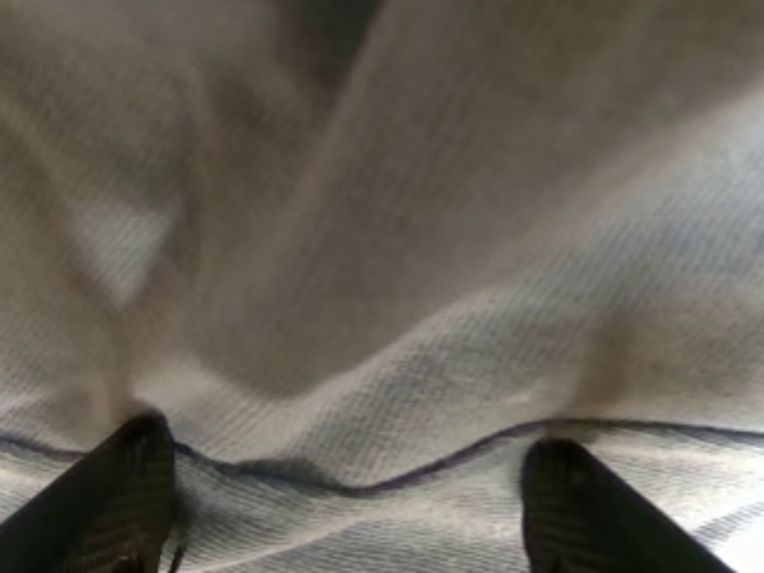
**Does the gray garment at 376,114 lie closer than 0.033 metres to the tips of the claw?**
no

